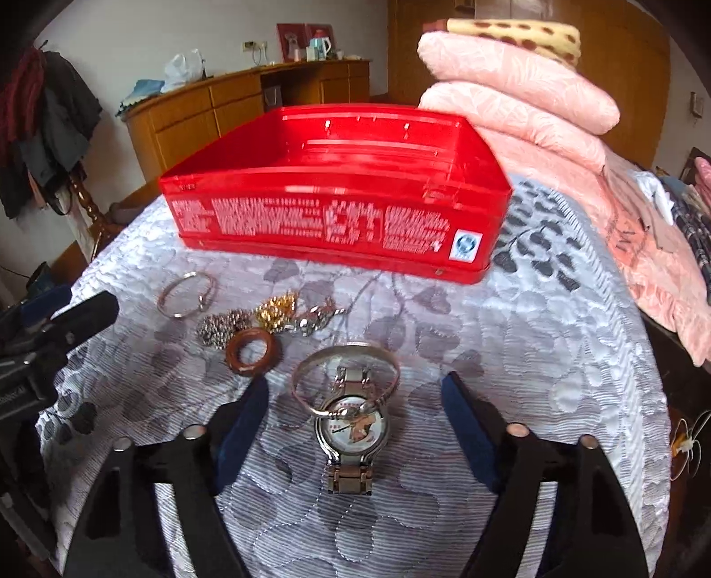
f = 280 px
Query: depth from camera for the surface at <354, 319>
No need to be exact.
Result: It's 6 in away.
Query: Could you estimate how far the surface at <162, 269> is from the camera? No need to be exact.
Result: 8 in, roughly.
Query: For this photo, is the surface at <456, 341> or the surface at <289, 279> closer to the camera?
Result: The surface at <456, 341>, I think.
